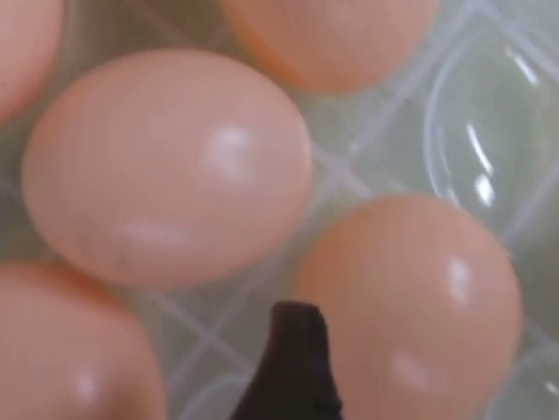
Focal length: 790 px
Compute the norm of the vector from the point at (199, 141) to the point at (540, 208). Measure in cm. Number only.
9
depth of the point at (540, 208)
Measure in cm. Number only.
19
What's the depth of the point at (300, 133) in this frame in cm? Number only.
15
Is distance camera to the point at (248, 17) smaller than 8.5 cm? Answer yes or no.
No.
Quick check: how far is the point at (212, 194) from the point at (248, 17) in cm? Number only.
3
